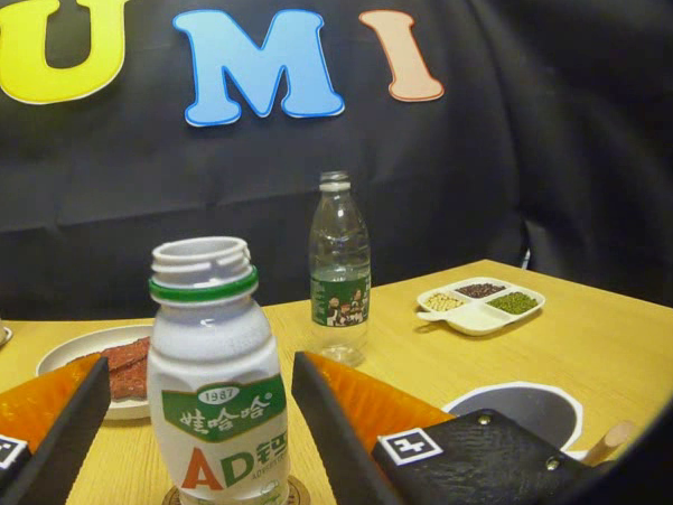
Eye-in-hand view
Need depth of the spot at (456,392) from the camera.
Roughly 317 mm.
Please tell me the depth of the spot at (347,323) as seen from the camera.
I'd estimate 340 mm.
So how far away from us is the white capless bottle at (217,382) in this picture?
Roughly 110 mm.
